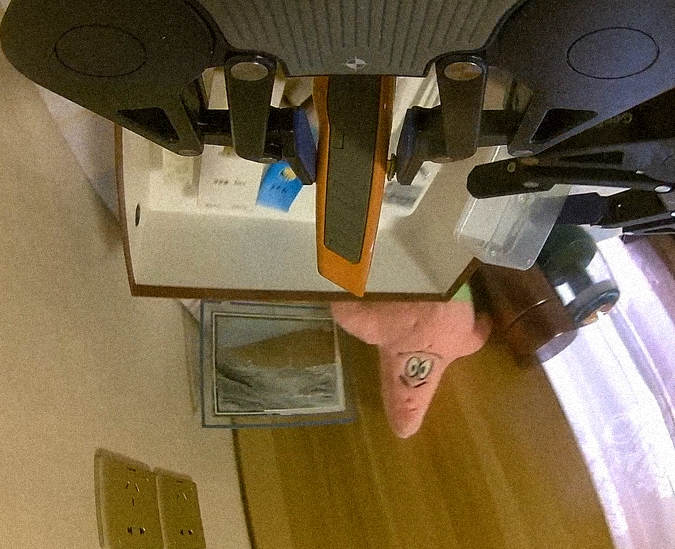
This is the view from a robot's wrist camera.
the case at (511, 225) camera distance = 20 cm
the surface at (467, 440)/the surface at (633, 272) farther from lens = the surface at (633, 272)
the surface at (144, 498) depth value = 25 cm
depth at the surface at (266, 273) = 35 cm
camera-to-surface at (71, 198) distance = 28 cm
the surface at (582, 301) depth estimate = 46 cm
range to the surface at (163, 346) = 41 cm
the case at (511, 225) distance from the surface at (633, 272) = 184 cm
